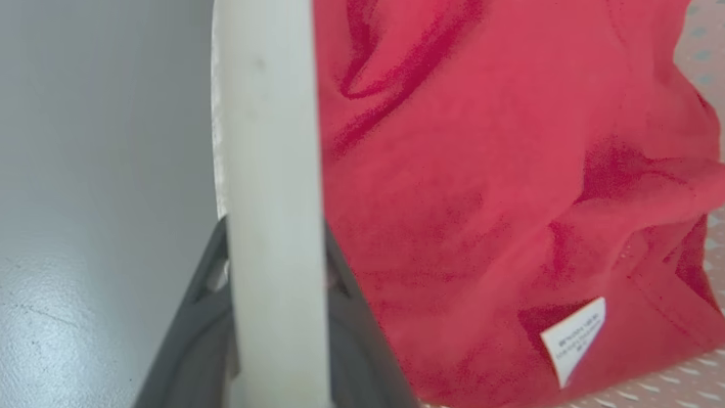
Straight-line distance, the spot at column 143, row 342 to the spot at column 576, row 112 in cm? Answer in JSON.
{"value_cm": 17.0}
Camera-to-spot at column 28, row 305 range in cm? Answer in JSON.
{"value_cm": 16.4}
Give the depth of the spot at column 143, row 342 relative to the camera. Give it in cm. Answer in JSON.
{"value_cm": 18.2}
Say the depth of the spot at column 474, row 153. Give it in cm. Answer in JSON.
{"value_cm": 15.7}
